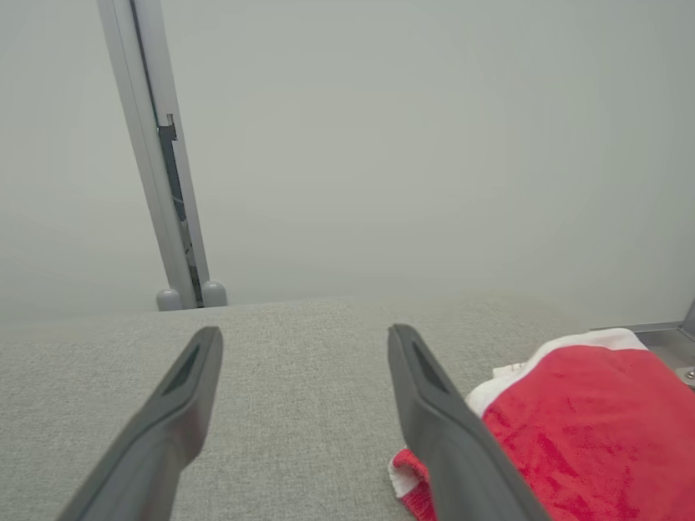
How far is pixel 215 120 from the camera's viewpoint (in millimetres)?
575

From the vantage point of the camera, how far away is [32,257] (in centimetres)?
59.0

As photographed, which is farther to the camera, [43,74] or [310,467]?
[43,74]

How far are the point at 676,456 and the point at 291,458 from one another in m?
0.174

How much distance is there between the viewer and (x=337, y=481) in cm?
20.7

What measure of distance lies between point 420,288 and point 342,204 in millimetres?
216

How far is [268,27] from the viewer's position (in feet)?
1.772

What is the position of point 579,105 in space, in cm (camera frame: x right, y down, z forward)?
(33.4, -22.3, 65.7)

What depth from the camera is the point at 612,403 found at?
20.0 centimetres

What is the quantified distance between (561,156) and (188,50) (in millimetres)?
564

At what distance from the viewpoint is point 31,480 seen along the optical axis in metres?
0.192

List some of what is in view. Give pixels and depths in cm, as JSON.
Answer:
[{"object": "garment", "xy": [609, 443], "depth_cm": 18.7}]

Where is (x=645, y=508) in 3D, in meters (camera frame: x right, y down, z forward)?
(0.116, 0.096, 0.160)

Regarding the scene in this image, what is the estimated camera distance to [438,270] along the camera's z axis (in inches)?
29.25

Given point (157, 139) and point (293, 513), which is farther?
point (157, 139)

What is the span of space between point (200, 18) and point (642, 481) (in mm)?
607

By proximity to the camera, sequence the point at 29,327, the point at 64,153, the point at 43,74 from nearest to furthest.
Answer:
the point at 29,327
the point at 43,74
the point at 64,153

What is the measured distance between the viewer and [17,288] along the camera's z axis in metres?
0.604
